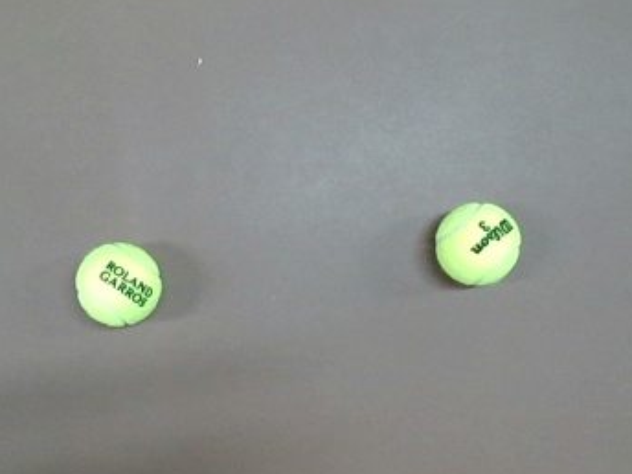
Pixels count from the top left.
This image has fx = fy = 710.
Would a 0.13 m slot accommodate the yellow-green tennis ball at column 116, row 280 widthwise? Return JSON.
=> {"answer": true}
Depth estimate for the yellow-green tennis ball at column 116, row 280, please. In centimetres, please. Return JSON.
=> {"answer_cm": 55.4}
